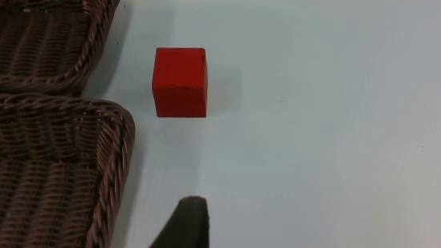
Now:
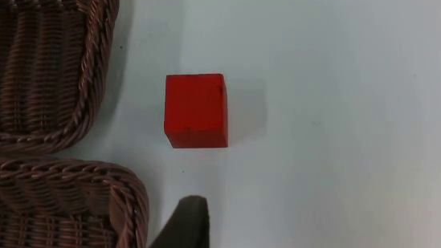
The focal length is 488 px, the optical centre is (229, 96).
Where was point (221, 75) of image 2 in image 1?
[203, 50]
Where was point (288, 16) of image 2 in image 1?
[262, 27]
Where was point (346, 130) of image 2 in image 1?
[310, 108]
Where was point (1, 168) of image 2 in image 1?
[5, 102]
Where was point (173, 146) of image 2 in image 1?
[158, 114]
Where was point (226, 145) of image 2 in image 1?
[204, 114]
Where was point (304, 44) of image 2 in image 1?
[275, 46]
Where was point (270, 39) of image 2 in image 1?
[246, 42]
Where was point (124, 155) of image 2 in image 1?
hidden
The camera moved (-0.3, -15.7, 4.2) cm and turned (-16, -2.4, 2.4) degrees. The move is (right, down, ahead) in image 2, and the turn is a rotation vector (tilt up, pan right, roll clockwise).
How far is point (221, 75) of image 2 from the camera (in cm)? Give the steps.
In image 1: (203, 50)
Lens distortion: small
Without the rotation = (203, 50) rotated by (16, 2.4, -2.4) degrees = (217, -94)
Disparity in y = -94 - 75 = -169 px
Pixels from centre = -94 - 96 = -190 px
Depth = (focal length × move down - pixels from centre × move ahead) / disparity = (488 × (-15.7) - (-190) × 4.2) / (-169) = (-7661.6 - (-798)) / (-169) = -6863.6 / (-169) = 40.6 cm
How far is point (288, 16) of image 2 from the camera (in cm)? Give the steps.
In image 1: (262, 27)
Lens distortion: small
Without the rotation = (262, 27) rotated by (16, 2.4, -2.4) degrees = (280, -124)
Disparity in y = -124 - 16 = -140 px
Pixels from centre = -124 - 96 = -220 px
Depth = (focal length × move down - pixels from centre × move ahead) / disparity = (488 × (-15.7) - (-220) × 4.2) / (-140) = (-7661.6 - (-924)) / (-140) = -6737.6 / (-140) = 48.1 cm
